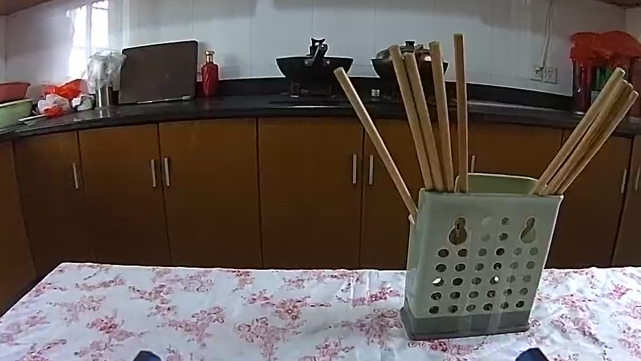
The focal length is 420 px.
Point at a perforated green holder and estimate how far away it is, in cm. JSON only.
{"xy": [478, 248], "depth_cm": 35.1}
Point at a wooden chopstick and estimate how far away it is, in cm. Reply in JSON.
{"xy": [398, 180], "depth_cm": 33.3}
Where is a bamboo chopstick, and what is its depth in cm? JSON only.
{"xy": [402, 77], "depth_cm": 26.6}
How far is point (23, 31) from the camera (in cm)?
172.8
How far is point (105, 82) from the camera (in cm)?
177.9
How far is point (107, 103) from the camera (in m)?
1.82
